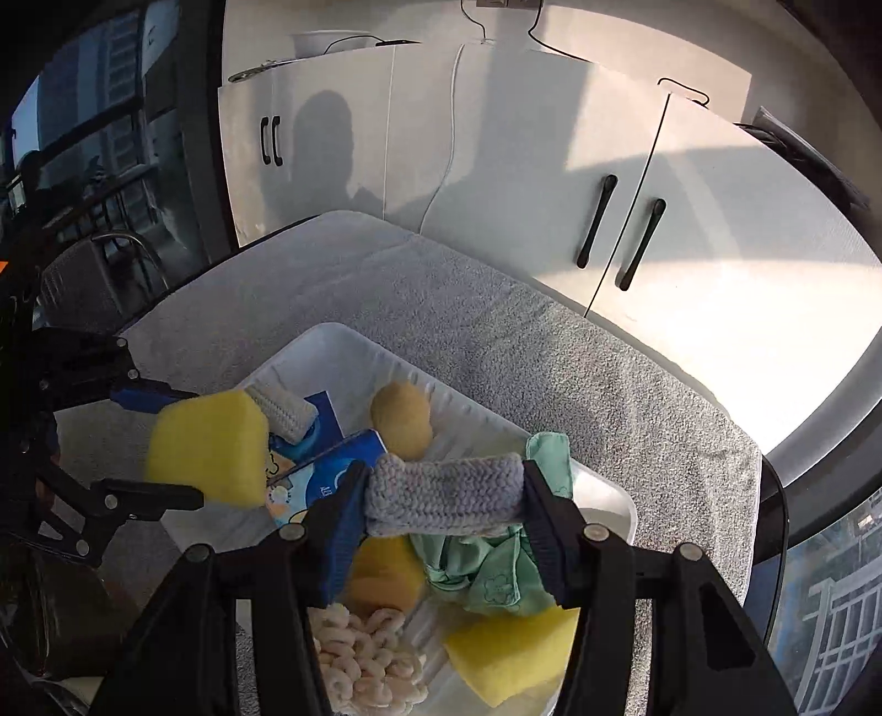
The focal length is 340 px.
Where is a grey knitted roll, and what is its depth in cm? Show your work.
Position in the image: (476, 495)
Edge pixels: (365, 495), (522, 493)
Apparent size = √((522 - 365)² + (495 - 493)²) = 157 px
Real size ≈ 5.1 cm
Depth = focal length × real size / apparent size = 340 × 5.1 / 157 = 11.0 cm
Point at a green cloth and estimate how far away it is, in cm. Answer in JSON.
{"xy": [491, 575], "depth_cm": 13.5}
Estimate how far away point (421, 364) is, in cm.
28.1
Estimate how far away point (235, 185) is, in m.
0.788
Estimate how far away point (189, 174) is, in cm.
73.0
